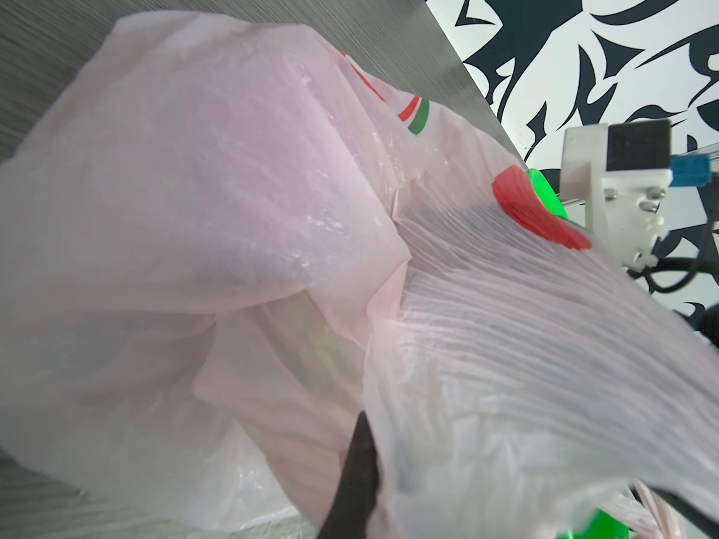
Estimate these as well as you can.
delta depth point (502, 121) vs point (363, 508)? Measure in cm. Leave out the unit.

59.3

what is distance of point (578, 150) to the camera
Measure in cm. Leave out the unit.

15.4

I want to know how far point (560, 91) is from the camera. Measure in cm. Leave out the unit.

58.0

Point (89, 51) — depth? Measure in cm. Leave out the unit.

14.4

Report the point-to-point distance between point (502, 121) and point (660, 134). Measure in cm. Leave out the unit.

60.0

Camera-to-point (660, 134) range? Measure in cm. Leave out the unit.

13.9

